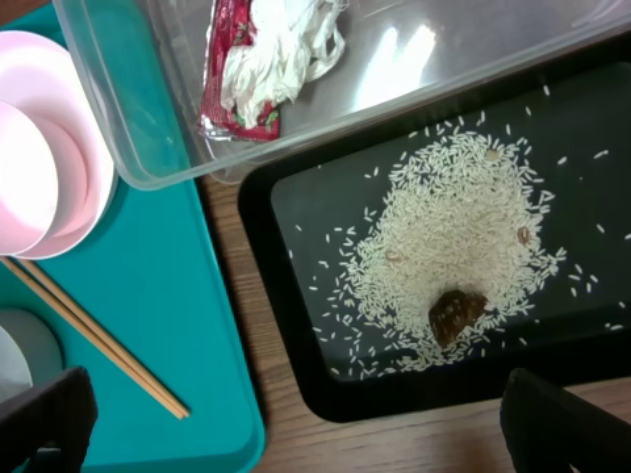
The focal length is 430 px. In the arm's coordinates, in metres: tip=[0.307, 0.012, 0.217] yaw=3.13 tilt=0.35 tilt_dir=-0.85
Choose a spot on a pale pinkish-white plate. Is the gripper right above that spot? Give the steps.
Pale pinkish-white plate: at (15, 67)
Going straight down, the gripper lands at: (370, 232)
Offset right in the image ≈ -0.304 m
Offset up in the image ≈ 0.129 m
Image right, in the arm's axes = (cos(yaw), sin(yaw)) = (cos(3.13), sin(3.13)) = (-1.000, 0.012)
Image up, in the arm's axes = (-sin(yaw), cos(yaw)) = (-0.012, -1.000)
Move = offset right × image right + offset up × image up = -0.304 × (-1.000, 0.012) + 0.129 × (-0.012, -1.000) = (0.302, -0.133) m
New position = tip + move = (0.307, 0.012) + (0.302, -0.133) = (0.609, -0.121) m
Distance to move = √(0.302² + (-0.133)²) = 0.330 m
Lined up (within 0.02 m)? 0.330 ≥ 0.02, so no
